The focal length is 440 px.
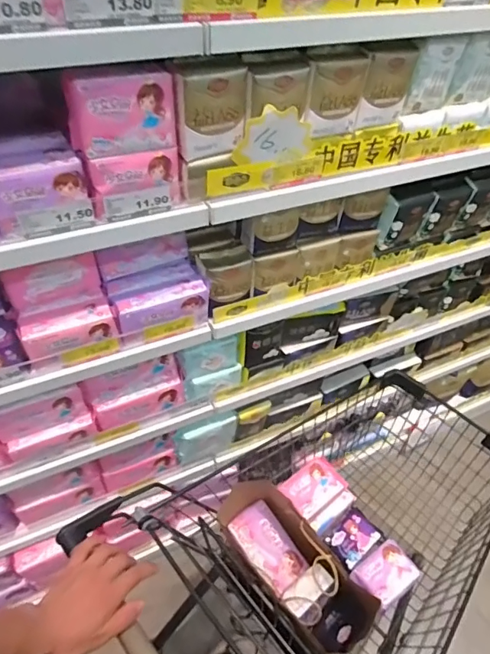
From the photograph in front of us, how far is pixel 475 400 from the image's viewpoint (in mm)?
1797

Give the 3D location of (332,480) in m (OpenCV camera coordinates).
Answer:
(0.195, 0.343, 0.992)

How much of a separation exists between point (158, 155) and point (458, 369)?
4.464ft

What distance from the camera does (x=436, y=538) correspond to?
1058 mm

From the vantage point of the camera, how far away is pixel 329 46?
62.0 centimetres

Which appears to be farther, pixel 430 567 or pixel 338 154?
pixel 430 567

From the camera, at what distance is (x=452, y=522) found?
107.3cm

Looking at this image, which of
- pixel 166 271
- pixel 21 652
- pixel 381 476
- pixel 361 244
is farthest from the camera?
pixel 381 476

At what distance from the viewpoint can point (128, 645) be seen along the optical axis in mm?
498

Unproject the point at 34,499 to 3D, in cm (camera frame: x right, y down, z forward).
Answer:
(-49.6, 40.4, 104.7)

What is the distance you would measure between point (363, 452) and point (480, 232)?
664mm

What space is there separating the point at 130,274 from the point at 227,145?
29.4 cm

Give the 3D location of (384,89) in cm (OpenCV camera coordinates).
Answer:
(20.9, -35.6, 66.5)

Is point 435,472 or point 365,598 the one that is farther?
point 435,472

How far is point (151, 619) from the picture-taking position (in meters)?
1.31

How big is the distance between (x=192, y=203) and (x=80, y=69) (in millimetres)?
216

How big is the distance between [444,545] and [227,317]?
2.481ft

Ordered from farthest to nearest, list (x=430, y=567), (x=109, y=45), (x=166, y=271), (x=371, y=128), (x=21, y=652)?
(x=430, y=567) → (x=166, y=271) → (x=371, y=128) → (x=109, y=45) → (x=21, y=652)

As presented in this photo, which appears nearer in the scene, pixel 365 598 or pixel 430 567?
pixel 365 598

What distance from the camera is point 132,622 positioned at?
1.677ft

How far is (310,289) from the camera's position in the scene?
0.91 metres

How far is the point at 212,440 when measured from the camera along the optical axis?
1143 millimetres

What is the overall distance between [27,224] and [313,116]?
41.9cm
